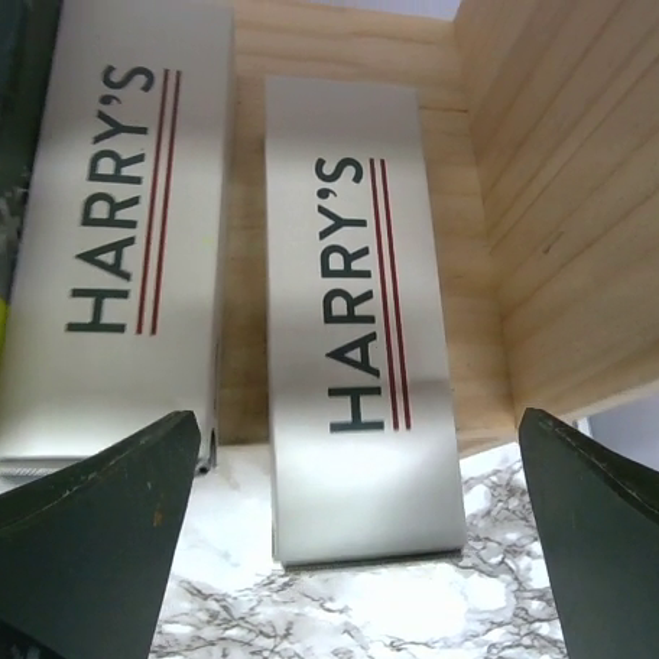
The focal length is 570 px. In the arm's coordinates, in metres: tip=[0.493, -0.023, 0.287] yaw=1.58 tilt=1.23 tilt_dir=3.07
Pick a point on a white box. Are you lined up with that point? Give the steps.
White box: at (110, 347)
Where the gripper would land if lowered vertically: (345, 439)
Offset right in the image: about -0.068 m
Offset up in the image: about 0.024 m
Image right, in the arm's axes = (cos(yaw), sin(yaw)) = (cos(1.58), sin(1.58)) = (-0.009, 1.000)
Image up, in the arm's axes = (-sin(yaw), cos(yaw)) = (-1.000, -0.009)
Move = offset right * image right + offset up * image up = -0.068 * (-0.009, 1.000) + 0.024 * (-1.000, -0.009) = (-0.023, -0.068) m
Goal = tip + move = (0.493, -0.023) + (-0.023, -0.068) = (0.470, -0.091) m
Length of the move = sqrt((-0.023)^2 + (-0.068)^2) = 0.072 m
Lined up (within 0.02 m)? 0.072 >= 0.02, so no
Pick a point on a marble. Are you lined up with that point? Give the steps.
Marble: at (467, 622)
Where the gripper would land if lowered vertically: (345, 439)
Offset right in the image: about 0.125 m
Offset up in the image: about -0.078 m
Image right, in the arm's axes = (cos(yaw), sin(yaw)) = (cos(1.58), sin(1.58)) = (-0.009, 1.000)
Image up, in the arm's axes = (-sin(yaw), cos(yaw)) = (-1.000, -0.009)
Move = offset right * image right + offset up * image up = 0.125 * (-0.009, 1.000) + (-0.078) * (-1.000, -0.009) = (0.077, 0.126) m
Goal = tip + move = (0.493, -0.023) + (0.077, 0.126) = (0.570, 0.103) m
Length of the move = sqrt(0.077^2 + 0.126^2) = 0.148 m
Lined up (within 0.02 m)? 0.148 >= 0.02, so no
